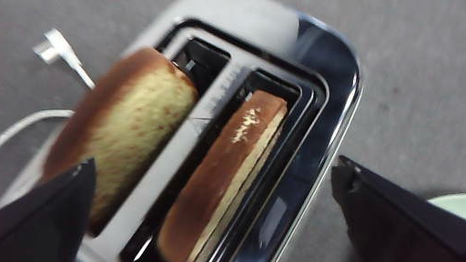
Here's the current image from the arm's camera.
Prompt: Which way in the onboard image, up or down, gets the tool pointing at the bread @ (201, 212)?
Response: down

Prompt: How far ahead of your fingertips is the bread @ (201, 212), counting only the way the gripper faces, in centimeters? Number only.
Response: 4.7

